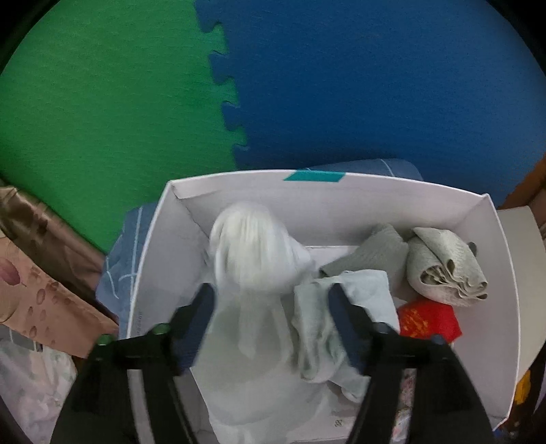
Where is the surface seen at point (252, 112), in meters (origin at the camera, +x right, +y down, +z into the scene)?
(-0.026, -0.160, 0.249)

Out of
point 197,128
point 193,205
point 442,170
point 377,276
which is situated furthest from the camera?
point 442,170

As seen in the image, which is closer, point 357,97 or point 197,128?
point 357,97

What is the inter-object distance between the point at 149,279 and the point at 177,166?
0.242 meters

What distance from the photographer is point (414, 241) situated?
0.532 feet

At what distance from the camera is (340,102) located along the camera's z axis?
23.2cm

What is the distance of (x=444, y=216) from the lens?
152 millimetres

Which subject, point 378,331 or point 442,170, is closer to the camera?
point 378,331

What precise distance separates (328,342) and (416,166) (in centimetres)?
38.5

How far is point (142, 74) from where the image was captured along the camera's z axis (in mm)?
163

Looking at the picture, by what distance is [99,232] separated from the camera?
0.391 metres

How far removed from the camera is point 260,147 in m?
0.302

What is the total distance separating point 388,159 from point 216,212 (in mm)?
290

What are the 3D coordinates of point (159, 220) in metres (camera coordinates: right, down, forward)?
(-0.078, -0.008, 0.132)

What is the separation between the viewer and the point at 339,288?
0.335 feet

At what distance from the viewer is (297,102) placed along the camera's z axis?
23.5 cm

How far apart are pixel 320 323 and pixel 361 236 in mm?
103

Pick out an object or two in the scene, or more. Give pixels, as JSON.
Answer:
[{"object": "white box", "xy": [505, 273]}]
